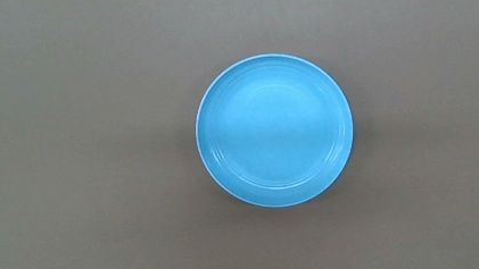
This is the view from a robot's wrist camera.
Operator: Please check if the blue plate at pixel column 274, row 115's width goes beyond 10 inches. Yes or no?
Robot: No.
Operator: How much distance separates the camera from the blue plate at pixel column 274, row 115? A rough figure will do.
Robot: The depth is 22 inches.
